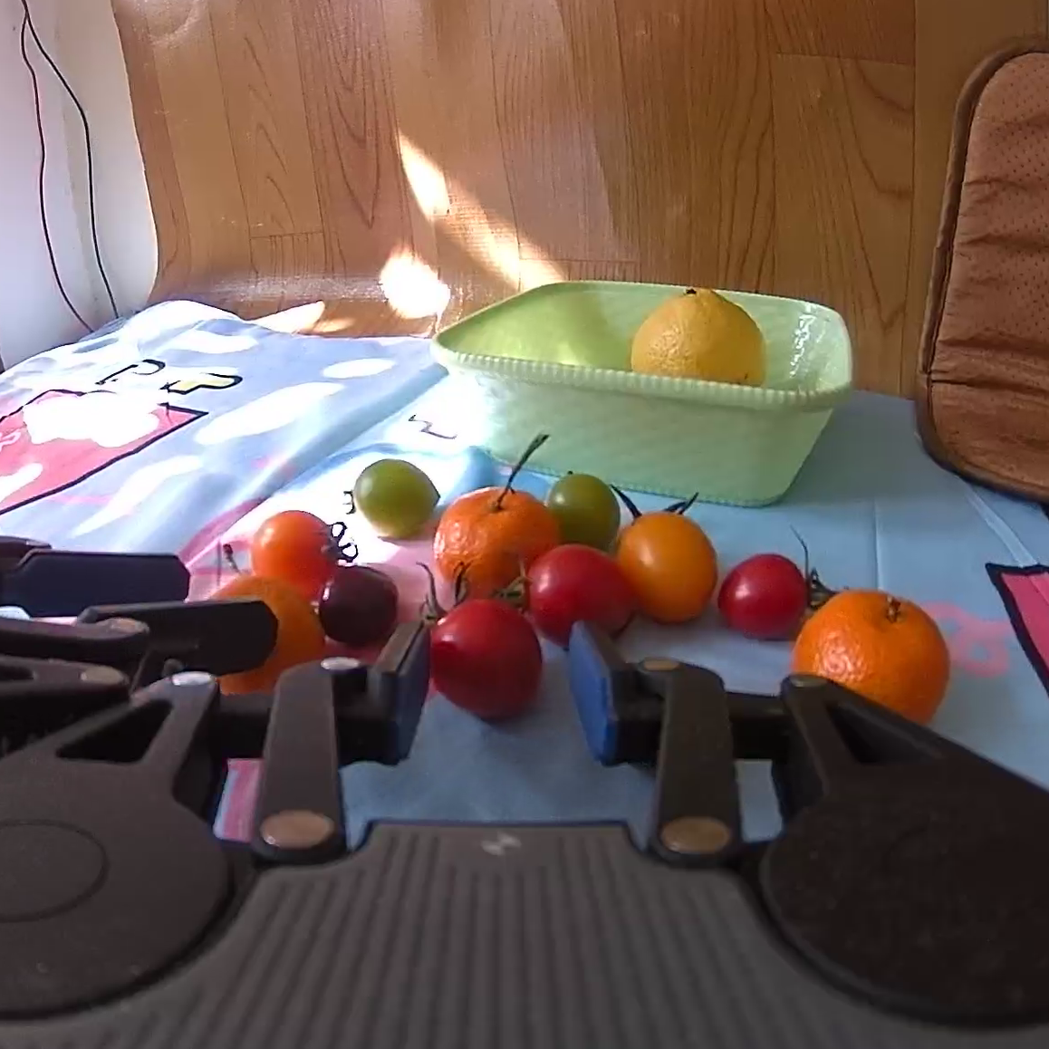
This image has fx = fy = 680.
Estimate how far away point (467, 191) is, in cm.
45.9
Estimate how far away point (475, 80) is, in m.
0.407
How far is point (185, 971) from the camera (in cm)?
3.7
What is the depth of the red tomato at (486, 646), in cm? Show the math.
Real span ≈ 3.2 cm
Opposite edges: (486, 599), (486, 721)
Apparent span = 721 - 599 = 122 px
Distance = focal length * real span / apparent span = 680 * 3.2 / 122 = 17.8 cm
